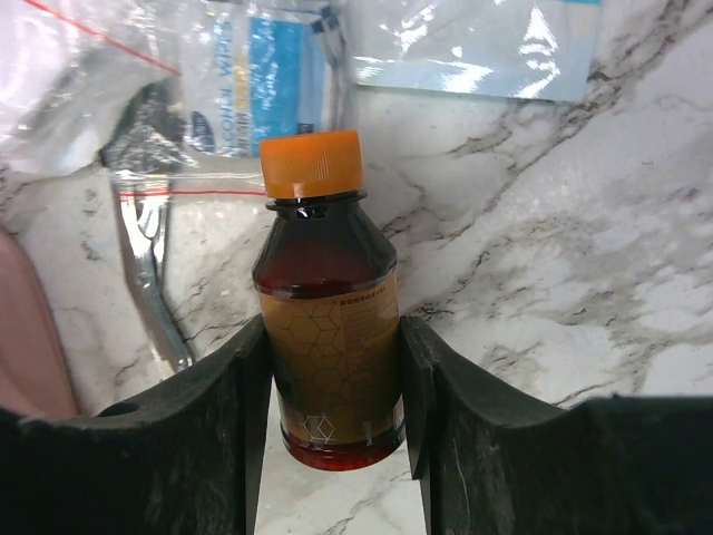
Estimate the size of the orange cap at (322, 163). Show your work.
Real size ≈ 2.6 cm
Endpoints: (263, 171), (360, 159)
Size in pixels = √((360 − 263)² + (171 − 159)²) = 98 px
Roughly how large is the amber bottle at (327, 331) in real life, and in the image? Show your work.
Real size ≈ 9.6 cm
Endpoints: (317, 134), (335, 469)
Size in pixels = √((335 − 317)² + (469 − 134)²) = 335 px
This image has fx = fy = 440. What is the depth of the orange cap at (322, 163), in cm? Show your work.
Distance from the camera = focal length × real size ÷ size in pixels = 440 × 2.6 ÷ 98 = 11.7 cm
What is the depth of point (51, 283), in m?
0.19
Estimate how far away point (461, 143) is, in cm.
15.0
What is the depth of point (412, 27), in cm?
13.4
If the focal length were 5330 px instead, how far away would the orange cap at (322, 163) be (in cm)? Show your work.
Distance from the camera = focal length × real size ÷ size in pixels = 5330 × 2.6 ÷ 98 = 141.4 cm
